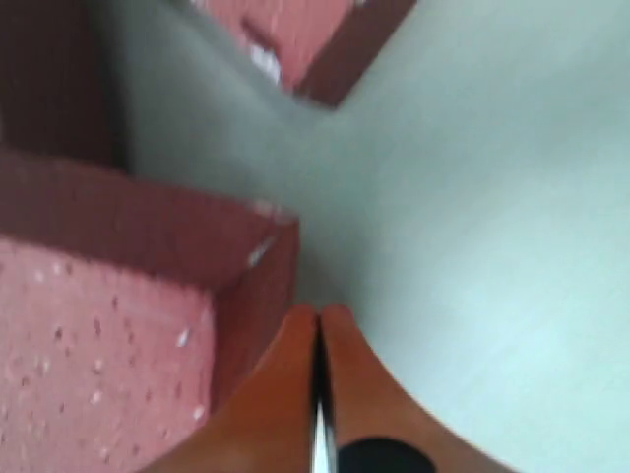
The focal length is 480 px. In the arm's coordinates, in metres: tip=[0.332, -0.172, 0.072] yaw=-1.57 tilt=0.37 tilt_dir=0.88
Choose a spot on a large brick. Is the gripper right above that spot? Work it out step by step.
Large brick: pixel (145, 291)
Spot straight below the gripper: (376, 267)
Error right in the image ≈ -0.035 m
Error up in the image ≈ 0.016 m (measured parallel to the ground, though from here the point appears below the landing spot)
Image right, in the arm's axes = (cos(yaw), sin(yaw)) = (cos(-1.57), sin(-1.57)) = (0.001, -1.000)
Image up, in the arm's axes = (-sin(yaw), cos(yaw)) = (1.000, 0.001)
Move = error right * image right + error up * image up = -0.035 * (0.001, -1.000) + 0.016 * (1.000, 0.001) = (0.016, 0.035) m
Target = tip + move = (0.332, -0.172) + (0.016, 0.035) = (0.348, -0.137) m
Distance to move = sqrt(0.016^2 + 0.035^2) = 0.038 m
Lined up (within 0.02 m)? 0.038 >= 0.02, so no
